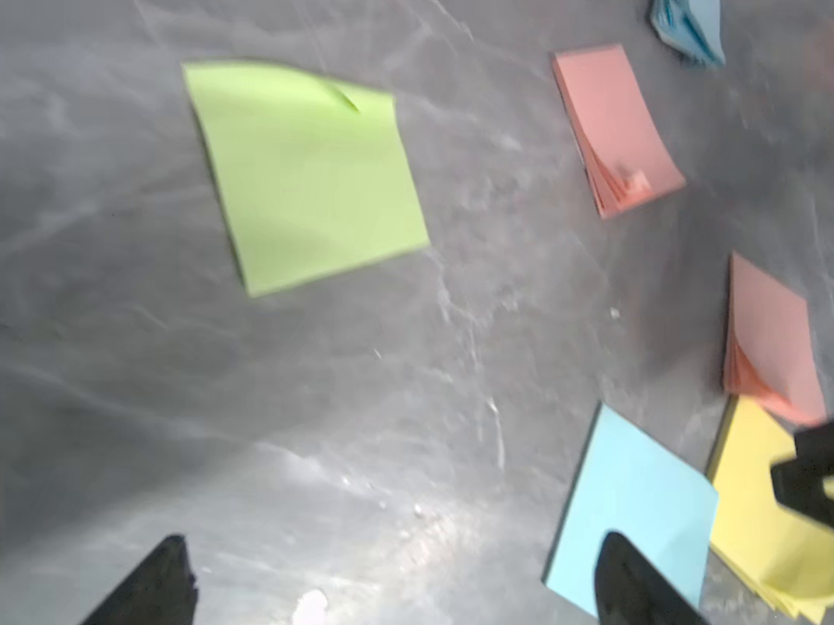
If the items were listed from top to bottom as they appear in the image, would the green page at (323, 213) come before the blue page at (640, 496)? Answer: yes
After rotating the image a quarter turn to the left, would the blue page at (640, 496) sit above or below the green page at (323, 213)? Answer: above
If fog creeps into the image from the bottom edge, which of the green page at (323, 213) or the blue page at (640, 496) is swallowed first? Answer: the blue page
If the two vertical halves of the frame changed places, would the blue page at (640, 496) be found to the right of the centre line? Answer: no
